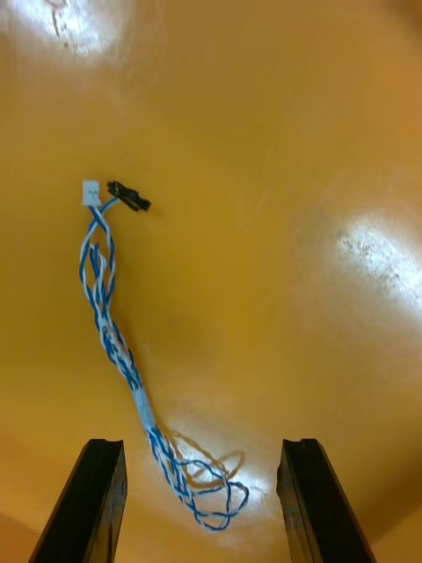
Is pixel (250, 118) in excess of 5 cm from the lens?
Yes
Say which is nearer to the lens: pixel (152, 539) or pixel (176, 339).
Pixel (176, 339)
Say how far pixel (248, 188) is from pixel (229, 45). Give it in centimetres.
4.5 cm
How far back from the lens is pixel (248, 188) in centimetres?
12.2 cm
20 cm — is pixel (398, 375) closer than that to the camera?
Yes
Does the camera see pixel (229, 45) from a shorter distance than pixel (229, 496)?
Yes
